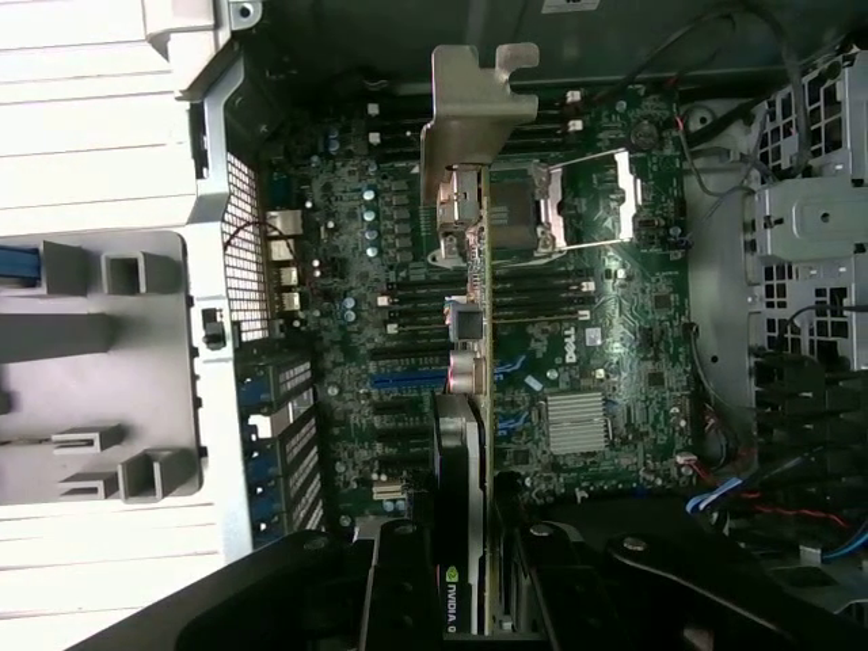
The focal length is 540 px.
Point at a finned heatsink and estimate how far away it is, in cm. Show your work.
Pixel: (575, 422)
Opposite edges: (574, 394), (578, 453)
Size in pixels = sqrt((578 - 574)**2 + (453 - 394)**2) = 59 px
Physical size ~ 4.5 cm
Distance from the camera = focal length * physical size / size in pixels = 540 * 4.5 / 59 = 41.2 cm
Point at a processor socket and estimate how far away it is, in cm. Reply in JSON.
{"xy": [544, 205], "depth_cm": 38.9}
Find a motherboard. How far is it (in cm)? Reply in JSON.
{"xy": [596, 338], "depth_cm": 40.0}
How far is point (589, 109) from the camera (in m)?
0.39
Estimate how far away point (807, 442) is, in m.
0.33
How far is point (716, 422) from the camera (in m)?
0.40
